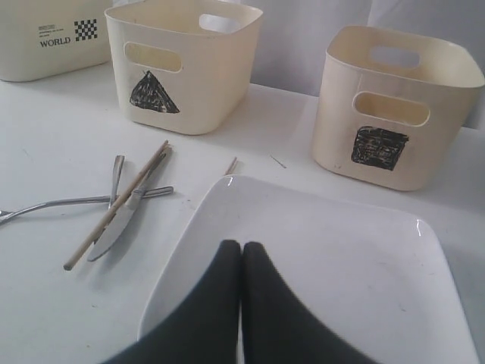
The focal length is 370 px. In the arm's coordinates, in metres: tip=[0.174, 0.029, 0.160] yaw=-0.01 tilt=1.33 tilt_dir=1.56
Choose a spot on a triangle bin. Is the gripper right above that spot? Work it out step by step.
Triangle bin: pixel (182, 64)
Spot straight below the gripper: below the image
Gap right in the image ~ -0.071 m
Gap up in the image ~ 0.385 m
Image right, in the arm's axes = (cos(yaw), sin(yaw)) = (cos(-0.01), sin(-0.01)) = (1.000, -0.010)
Image up, in the arm's axes = (-sin(yaw), cos(yaw)) = (0.010, 1.000)
Move = gap right * image right + gap up * image up = -0.071 * (1.000, -0.010) + 0.385 * (0.010, 1.000) = (-0.067, 0.386) m
New position = tip + move = (0.174, 0.029) + (-0.067, 0.386) = (0.107, 0.415) m
Distance to move = sqrt((-0.067)**2 + 0.386**2) = 0.392 m
Lined up (within 0.02 m)? 0.392 >= 0.02, so no
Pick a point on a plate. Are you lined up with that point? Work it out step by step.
Plate: pixel (317, 258)
Spot straight below the gripper: below the image
Gap right in the image ~ 0.085 m
Gap up in the image ~ 0.166 m
Image right, in the arm's axes = (cos(yaw), sin(yaw)) = (cos(-0.01), sin(-0.01)) = (1.000, -0.010)
Image up, in the arm's axes = (-sin(yaw), cos(yaw)) = (0.010, 1.000)
Move = gap right * image right + gap up * image up = 0.085 * (1.000, -0.010) + 0.166 * (0.010, 1.000) = (0.087, 0.165) m
New position = tip + move = (0.174, 0.029) + (0.087, 0.165) = (0.261, 0.194) m
Distance to move = sqrt(0.087**2 + 0.165**2) = 0.187 m
Lined up (within 0.02 m)? 0.187 >= 0.02, so no
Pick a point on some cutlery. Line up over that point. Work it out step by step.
Cutlery: pixel (116, 206)
Spot straight below the gripper: below the image
Gap right in the image ~ -0.116 m
Gap up in the image ~ 0.211 m
Image right, in the arm's axes = (cos(yaw), sin(yaw)) = (cos(-0.01), sin(-0.01)) = (1.000, -0.010)
Image up, in the arm's axes = (-sin(yaw), cos(yaw)) = (0.010, 1.000)
Move = gap right * image right + gap up * image up = -0.116 * (1.000, -0.010) + 0.211 * (0.010, 1.000) = (-0.114, 0.212) m
New position = tip + move = (0.174, 0.029) + (-0.114, 0.212) = (0.060, 0.241) m
Distance to move = sqrt((-0.114)**2 + 0.212**2) = 0.241 m
Lined up before moving (within 0.02 m)? 0.241 >= 0.02, so no
